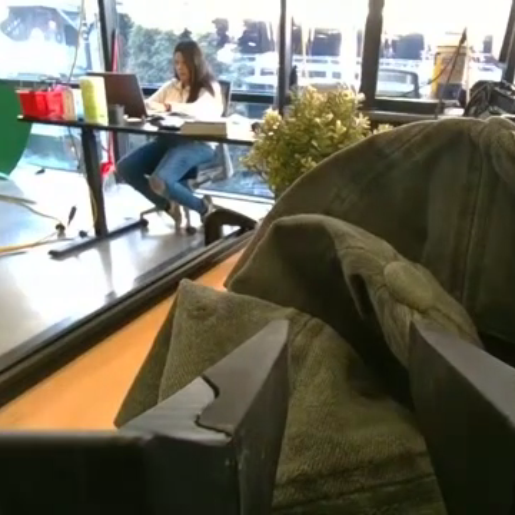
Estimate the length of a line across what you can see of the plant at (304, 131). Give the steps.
True size ≈ 15.9 cm
Edge pixels: (250, 168), (358, 96)
Apparent size = √((358 − 250)² + (168 − 96)²) = 130 px
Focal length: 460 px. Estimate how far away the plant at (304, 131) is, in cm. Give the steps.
Distance from the camera = focal length × true size ÷ apparent size = 460 × 15.9 ÷ 130 = 56.3 cm
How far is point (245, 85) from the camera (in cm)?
361.1
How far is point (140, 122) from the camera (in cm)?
247.1
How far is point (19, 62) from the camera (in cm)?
383.7
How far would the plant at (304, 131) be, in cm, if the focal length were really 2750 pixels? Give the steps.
Distance from the camera = focal length × true size ÷ apparent size = 2750 × 15.9 ÷ 130 = 336.3 cm
